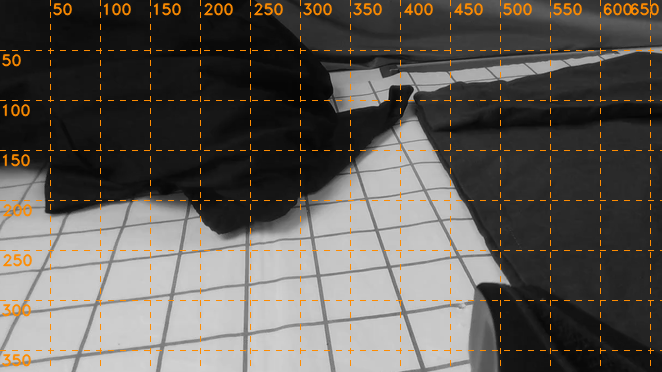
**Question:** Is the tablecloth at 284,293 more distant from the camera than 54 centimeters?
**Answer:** no

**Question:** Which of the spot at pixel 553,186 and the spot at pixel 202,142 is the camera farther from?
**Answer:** the spot at pixel 553,186

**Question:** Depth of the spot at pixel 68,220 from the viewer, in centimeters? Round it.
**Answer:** 36 centimeters

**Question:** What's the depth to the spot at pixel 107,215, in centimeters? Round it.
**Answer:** 36 centimeters

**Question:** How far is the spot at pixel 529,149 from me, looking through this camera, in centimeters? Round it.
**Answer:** 43 centimeters

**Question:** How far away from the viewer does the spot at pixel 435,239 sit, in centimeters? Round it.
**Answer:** 35 centimeters

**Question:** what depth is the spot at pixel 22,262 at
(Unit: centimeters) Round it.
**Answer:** 33 centimeters

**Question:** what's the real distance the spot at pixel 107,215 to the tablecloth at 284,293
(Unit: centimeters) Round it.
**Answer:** 15 centimeters

